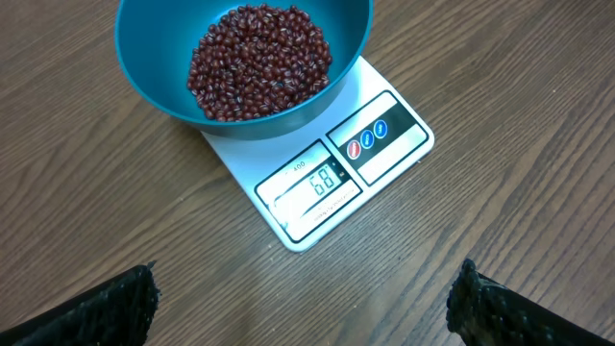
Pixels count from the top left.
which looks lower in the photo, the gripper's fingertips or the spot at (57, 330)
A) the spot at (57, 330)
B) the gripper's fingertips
A)
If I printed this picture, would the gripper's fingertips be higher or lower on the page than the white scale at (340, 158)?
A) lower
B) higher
A)
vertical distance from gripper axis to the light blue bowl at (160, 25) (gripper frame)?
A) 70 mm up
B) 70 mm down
A)
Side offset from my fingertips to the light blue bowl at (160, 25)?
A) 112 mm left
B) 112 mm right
A)
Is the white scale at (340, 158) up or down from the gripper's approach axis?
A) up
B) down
B)
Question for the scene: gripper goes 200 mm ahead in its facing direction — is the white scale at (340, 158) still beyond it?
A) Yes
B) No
B)
